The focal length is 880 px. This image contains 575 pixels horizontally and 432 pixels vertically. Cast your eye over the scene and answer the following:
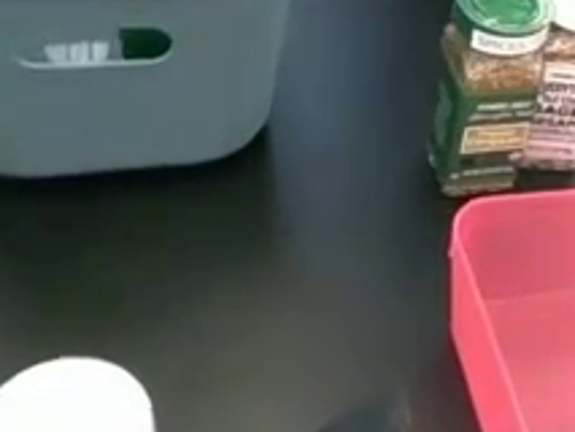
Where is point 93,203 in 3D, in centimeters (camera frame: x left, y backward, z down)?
(8.9, -46.1, -0.5)

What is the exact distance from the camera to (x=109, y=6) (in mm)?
376

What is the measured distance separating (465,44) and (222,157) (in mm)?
147

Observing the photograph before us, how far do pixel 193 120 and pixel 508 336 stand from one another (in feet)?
0.589

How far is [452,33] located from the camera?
415 mm

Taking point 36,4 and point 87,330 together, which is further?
point 87,330

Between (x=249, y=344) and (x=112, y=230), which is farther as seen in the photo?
(x=112, y=230)

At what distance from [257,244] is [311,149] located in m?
0.071

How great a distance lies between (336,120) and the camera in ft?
1.649

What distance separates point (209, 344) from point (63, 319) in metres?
0.063

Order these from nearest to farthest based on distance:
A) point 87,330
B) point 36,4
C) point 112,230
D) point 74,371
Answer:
1. point 74,371
2. point 36,4
3. point 87,330
4. point 112,230

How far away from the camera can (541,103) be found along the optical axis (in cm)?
44.1

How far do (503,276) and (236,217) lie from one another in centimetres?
13.6

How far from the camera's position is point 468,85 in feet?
1.343

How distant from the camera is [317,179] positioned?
1.549 feet

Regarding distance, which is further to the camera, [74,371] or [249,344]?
[249,344]

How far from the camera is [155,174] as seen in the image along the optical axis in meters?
0.474

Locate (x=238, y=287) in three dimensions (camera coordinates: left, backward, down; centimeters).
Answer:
(2.0, -42.6, 3.4)

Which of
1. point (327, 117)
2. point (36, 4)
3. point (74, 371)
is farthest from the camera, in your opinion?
point (327, 117)

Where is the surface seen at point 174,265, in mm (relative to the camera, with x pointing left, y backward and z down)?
(50, -435, 24)

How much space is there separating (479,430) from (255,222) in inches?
6.07

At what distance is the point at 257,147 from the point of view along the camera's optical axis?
488 millimetres

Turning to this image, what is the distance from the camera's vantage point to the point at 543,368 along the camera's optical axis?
15.32 inches
